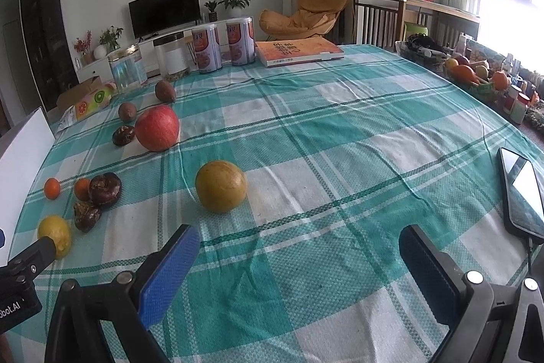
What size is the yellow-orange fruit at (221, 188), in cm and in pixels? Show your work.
Real size ≈ 4.8 cm
Opposite edges: (215, 160), (227, 212)
Apparent size = sqrt((227 - 215)^2 + (212 - 160)^2) = 53 px
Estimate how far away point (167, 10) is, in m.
2.034
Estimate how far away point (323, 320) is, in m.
0.140
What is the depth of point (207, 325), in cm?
13.3
